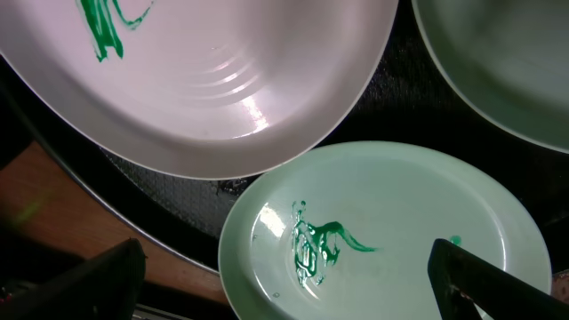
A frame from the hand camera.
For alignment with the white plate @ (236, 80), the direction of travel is left.
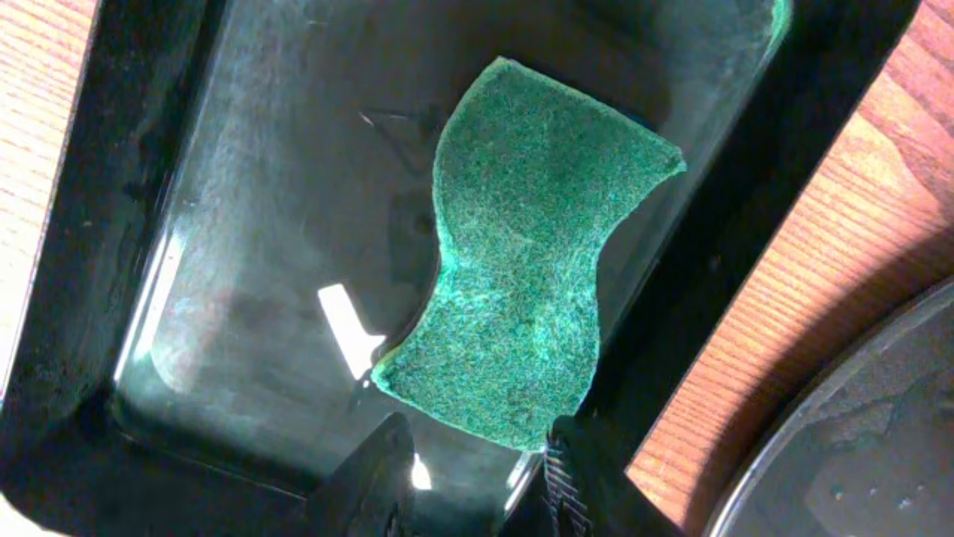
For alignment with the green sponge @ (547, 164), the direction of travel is right.
